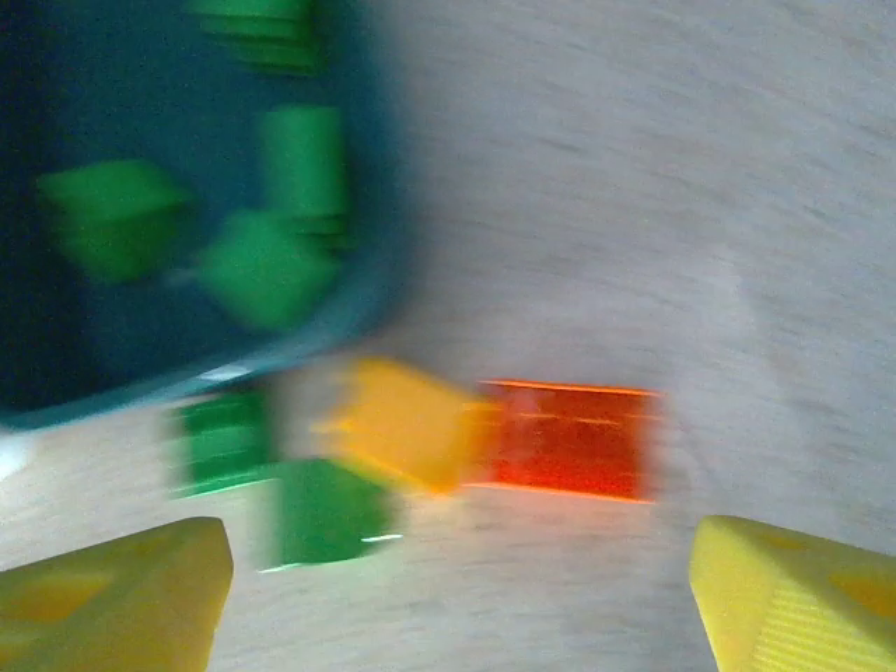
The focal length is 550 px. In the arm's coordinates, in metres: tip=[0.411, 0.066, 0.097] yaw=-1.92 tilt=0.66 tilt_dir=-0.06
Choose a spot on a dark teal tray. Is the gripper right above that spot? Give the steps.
Dark teal tray: at (104, 77)
Going straight down, the gripper lands at: (516, 491)
Offset right in the picture ≈ -0.178 m
Offset up in the picture ≈ 0.176 m
Picture right, in the arm's axes = (cos(yaw), sin(yaw)) = (cos(-1.92), sin(-1.92)) = (-0.342, -0.940)
Picture up, in the arm's axes = (-sin(yaw), cos(yaw)) = (0.940, -0.342)
Move = offset right × picture right + offset up × picture up = -0.178 × (-0.342, -0.940) + 0.176 × (0.940, -0.342) = (0.226, 0.107) m
Target = tip + move = (0.411, 0.066) + (0.226, 0.107) = (0.637, 0.173) m
Length of the move = √(0.226² + 0.107²) = 0.250 m
Lined up (within 0.02 m)? 0.250 ≥ 0.02, so no
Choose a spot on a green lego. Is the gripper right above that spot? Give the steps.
Green lego: at (116, 210)
Going straight down, the gripper lands at: (516, 491)
Offset right in the picture ≈ -0.138 m
Offset up in the picture ≈ 0.100 m
Picture right, in the arm's axes = (cos(yaw), sin(yaw)) = (cos(-1.92), sin(-1.92)) = (-0.342, -0.940)
Picture up, in the arm's axes = (-sin(yaw), cos(yaw)) = (0.940, -0.342)
Move = offset right × picture right + offset up × picture up = -0.138 × (-0.342, -0.940) + 0.100 × (0.940, -0.342) = (0.141, 0.096) m
Target = tip + move = (0.411, 0.066) + (0.141, 0.096) = (0.552, 0.162) m
Length of the move = √(0.141² + 0.096²) = 0.171 m
Lined up (within 0.02 m)? 0.171 ≥ 0.02, so no
